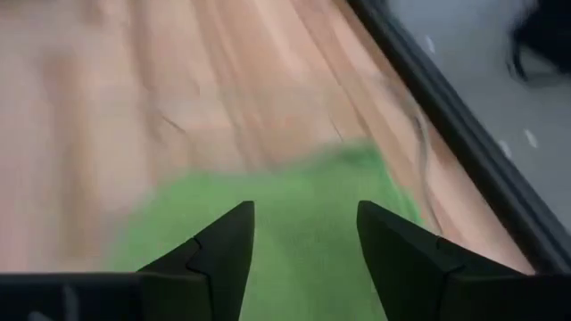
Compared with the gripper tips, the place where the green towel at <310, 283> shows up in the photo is lower.
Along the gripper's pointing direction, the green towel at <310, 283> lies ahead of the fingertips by 0.062 meters.
